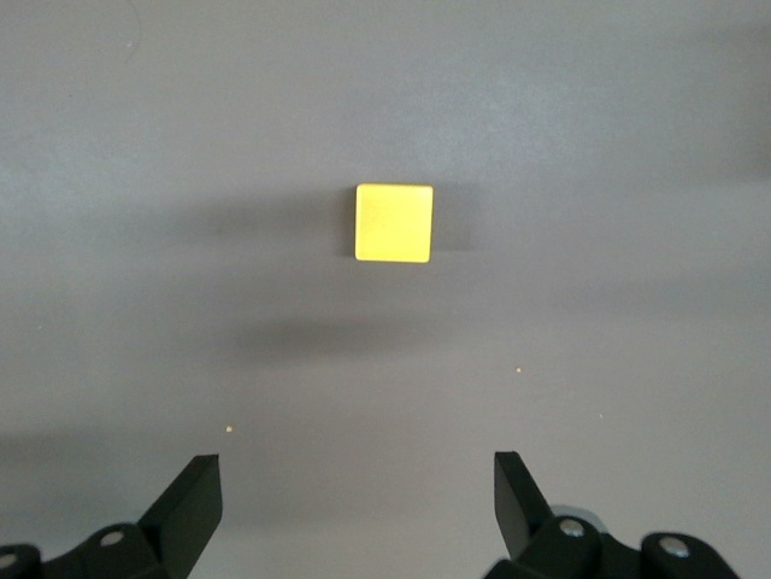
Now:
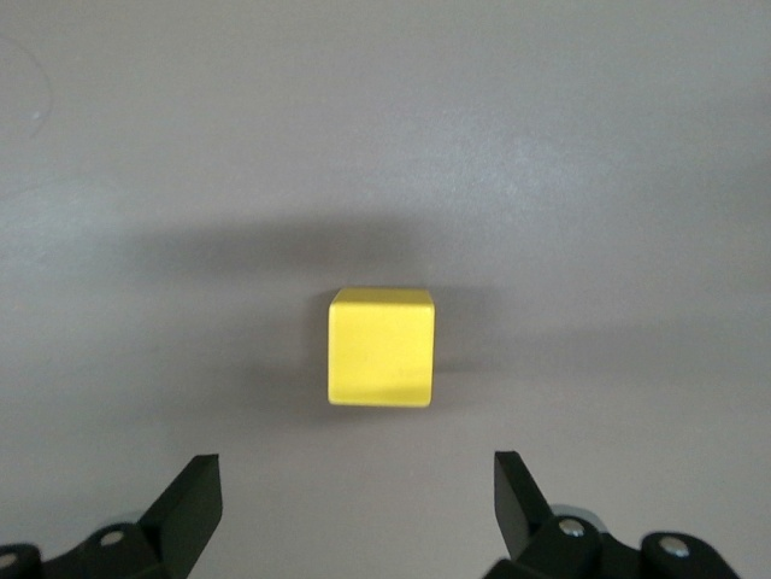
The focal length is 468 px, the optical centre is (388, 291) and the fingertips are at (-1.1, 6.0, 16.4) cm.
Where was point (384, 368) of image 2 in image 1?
[396, 234]
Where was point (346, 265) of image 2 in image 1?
[365, 165]
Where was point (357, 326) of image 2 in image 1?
[377, 201]
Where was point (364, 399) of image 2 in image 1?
[380, 257]
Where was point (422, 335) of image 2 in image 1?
[424, 210]
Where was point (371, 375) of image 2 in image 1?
[386, 239]
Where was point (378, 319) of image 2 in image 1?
[392, 196]
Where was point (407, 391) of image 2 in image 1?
[412, 251]
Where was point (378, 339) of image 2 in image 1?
[392, 211]
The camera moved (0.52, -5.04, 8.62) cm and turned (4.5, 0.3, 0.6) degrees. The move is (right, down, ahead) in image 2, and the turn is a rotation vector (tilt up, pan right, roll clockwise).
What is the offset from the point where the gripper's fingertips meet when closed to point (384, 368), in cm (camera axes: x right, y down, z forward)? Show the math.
Match in image 1: (396, 234)
Lens distortion: small
Without the rotation = (396, 234) rotated by (-4.5, -0.3, -0.6) degrees = (393, 271)
Shift in y = 271 - 368 = -97 px
Pixels from centre = 271 - 291 = -20 px
Depth = (focal length * move down - pixels from centre * move ahead) / shift = (468 * (-5.04) - (-20) * 8.62) / (-97) = (-2358.72 - (-172.4)) / (-97) = -2186.32 / (-97) = 22.5 cm
Right of the camera = (x - centre x) * depth / focal length = (384 - 388) * 22.5 / 468 = -0.2 cm
Down from the camera = (y - centre y) * depth / focal length = (368 - 291) * 22.5 / 468 = 3.7 cm
From the fingertips = (right, down, depth) - fingertips = (-0.2, 3.7, 22.5) - (-1.1, 6.0, 16.4) = (0.9, -2.3, 6.1) cm
If I closed now, would that point be between the fingertips? no
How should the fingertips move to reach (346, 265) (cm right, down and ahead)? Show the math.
Match in image 1: (365, 165)
Lens distortion: small
Without the rotation = (365, 165) rotated by (-4.5, -0.3, -0.6) degrees = (362, 204)
Shift in y = 204 - 265 = -61 px
Pixels from centre = 204 - 291 = -87 px
Depth = (focal length * move down - pixels from centre * move ahead) / shift = (468 * (-5.04) - (-87) * 8.62) / (-61) = (-2358.72 - (-749.94)) / (-61) = -1608.78 / (-61) = 26.4 cm
Right of the camera = (x - centre x) * depth / focal length = (346 - 388) * 26.4 / 468 = -2.4 cm
Down from the camera = (y - centre y) * depth / focal length = (265 - 291) * 26.4 / 468 = -1.5 cm
From the fingertips = (right, down, depth) - fingertips = (-2.4, -1.5, 26.4) - (-1.1, 6.0, 16.4) = (-1.3, -7.5, 10.0) cm
If I closed now, would that point be between the fingertips? no
